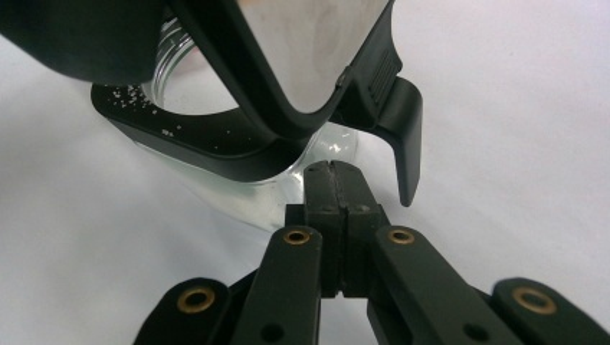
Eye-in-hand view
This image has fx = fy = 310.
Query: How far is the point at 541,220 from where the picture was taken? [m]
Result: 0.127 metres
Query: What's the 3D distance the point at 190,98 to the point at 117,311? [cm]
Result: 13.1 centimetres
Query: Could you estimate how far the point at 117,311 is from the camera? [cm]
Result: 15.1 centimetres
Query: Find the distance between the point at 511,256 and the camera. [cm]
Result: 12.4 centimetres
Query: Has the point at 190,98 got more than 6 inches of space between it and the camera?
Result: yes
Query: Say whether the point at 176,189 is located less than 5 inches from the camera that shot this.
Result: no
